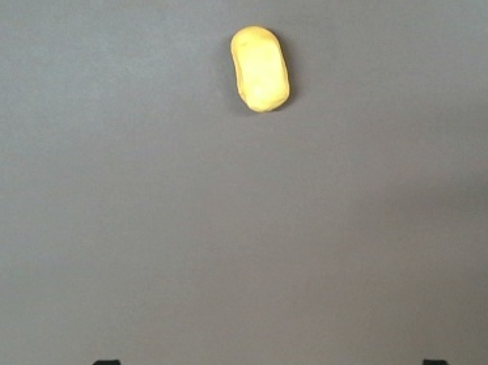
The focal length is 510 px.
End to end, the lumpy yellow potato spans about 8.9 cm.
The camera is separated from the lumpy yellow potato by 51.8 cm.
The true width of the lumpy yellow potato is 5.0 cm.
